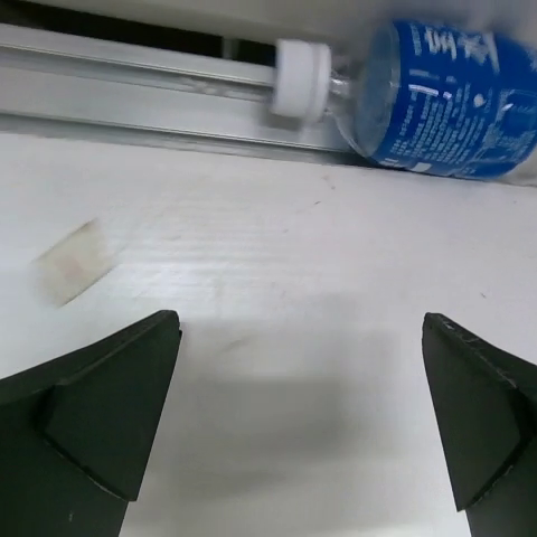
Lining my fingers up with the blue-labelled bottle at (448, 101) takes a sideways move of 0.058 meters right.
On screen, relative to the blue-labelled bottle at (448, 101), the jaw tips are lower.
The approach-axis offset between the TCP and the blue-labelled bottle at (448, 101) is 0.080 meters.
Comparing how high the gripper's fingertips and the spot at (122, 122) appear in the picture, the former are lower.
